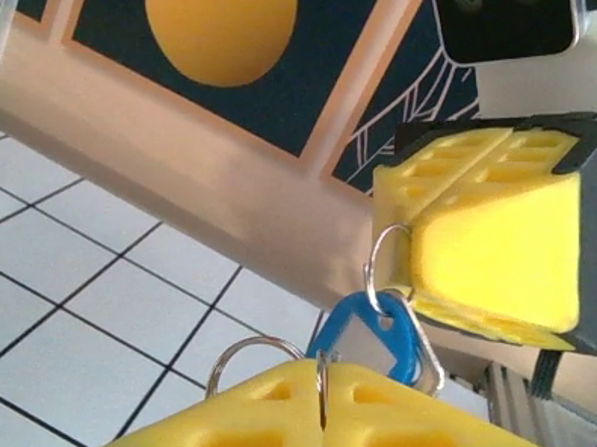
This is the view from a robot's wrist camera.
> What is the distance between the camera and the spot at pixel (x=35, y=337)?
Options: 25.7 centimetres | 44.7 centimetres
44.7 centimetres
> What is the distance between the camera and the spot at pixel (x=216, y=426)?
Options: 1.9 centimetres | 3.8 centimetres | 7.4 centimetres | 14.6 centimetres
7.4 centimetres
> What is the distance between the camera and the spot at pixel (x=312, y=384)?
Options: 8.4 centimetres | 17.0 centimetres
8.4 centimetres
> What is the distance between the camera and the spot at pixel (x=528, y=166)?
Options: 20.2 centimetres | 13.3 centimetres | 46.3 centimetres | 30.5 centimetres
13.3 centimetres
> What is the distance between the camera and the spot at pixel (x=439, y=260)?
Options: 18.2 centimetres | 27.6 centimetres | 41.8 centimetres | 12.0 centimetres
12.0 centimetres
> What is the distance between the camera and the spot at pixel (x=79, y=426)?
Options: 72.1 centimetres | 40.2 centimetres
40.2 centimetres
